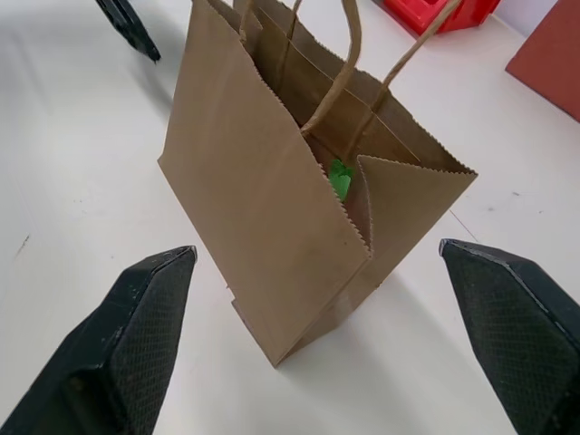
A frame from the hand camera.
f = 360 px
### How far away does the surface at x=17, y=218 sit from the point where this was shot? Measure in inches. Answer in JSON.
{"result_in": 10.1}

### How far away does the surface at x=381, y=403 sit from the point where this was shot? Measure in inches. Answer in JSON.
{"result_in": 9.0}

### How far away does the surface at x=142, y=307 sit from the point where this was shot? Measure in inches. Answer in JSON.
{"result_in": 2.6}

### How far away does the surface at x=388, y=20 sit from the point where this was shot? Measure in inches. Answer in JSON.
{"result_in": 22.5}

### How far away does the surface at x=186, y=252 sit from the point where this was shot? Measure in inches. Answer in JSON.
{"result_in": 3.7}

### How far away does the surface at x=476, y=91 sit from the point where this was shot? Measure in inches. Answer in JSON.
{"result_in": 19.9}

